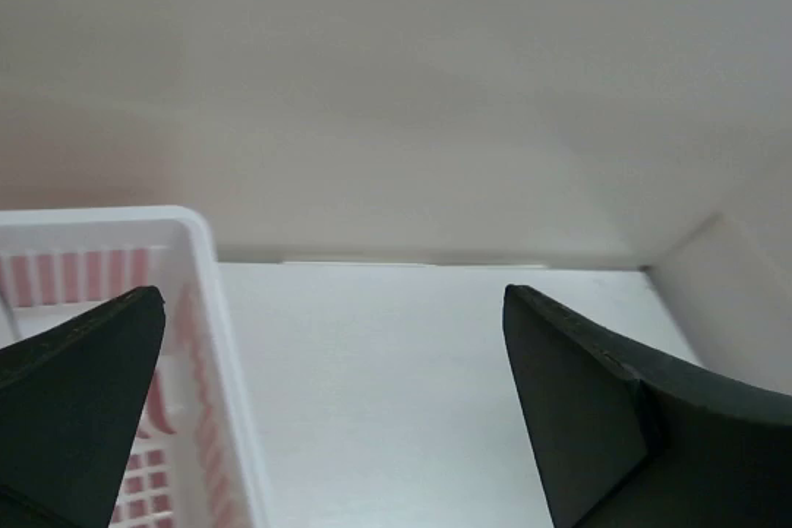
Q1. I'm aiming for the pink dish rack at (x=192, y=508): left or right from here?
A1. left

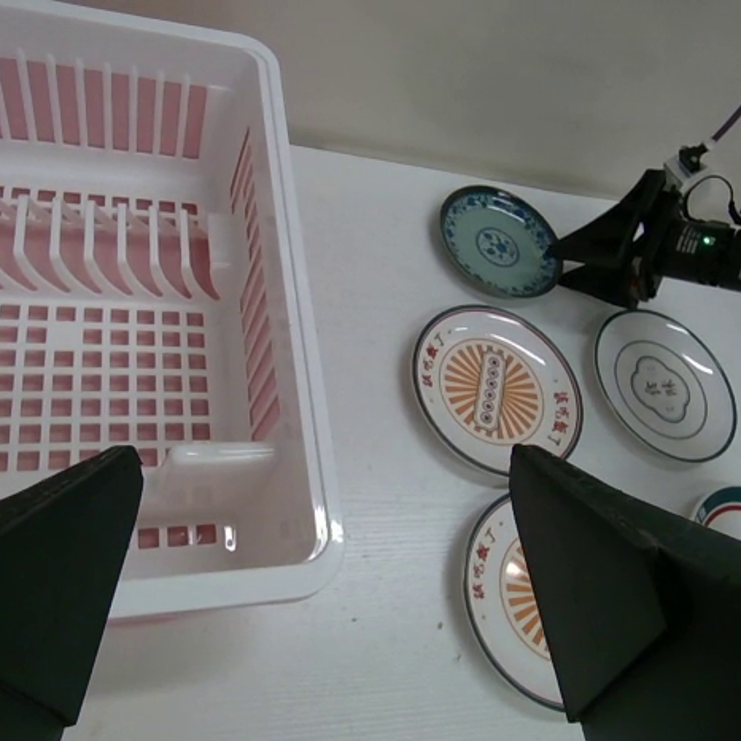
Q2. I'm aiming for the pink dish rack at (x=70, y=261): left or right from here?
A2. left

